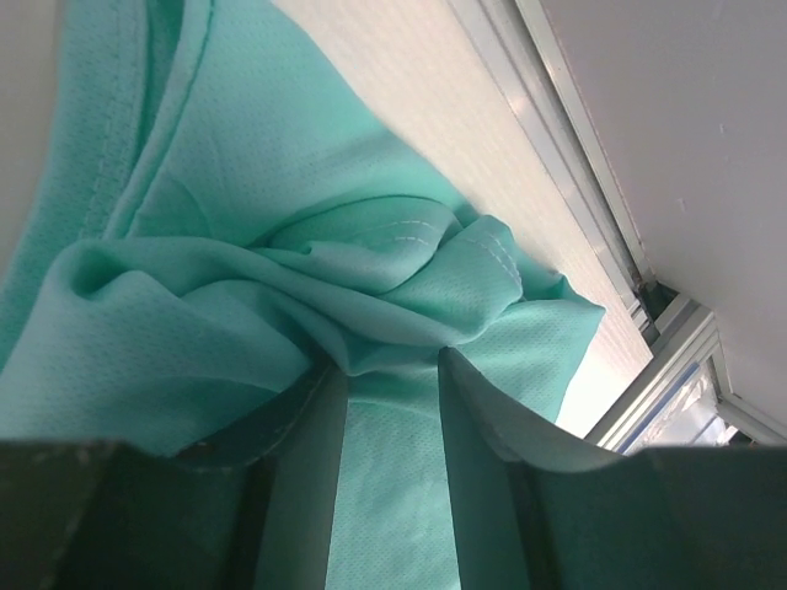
### does the tool need to go right to center on the cloth at (234, 224)
True or false?
false

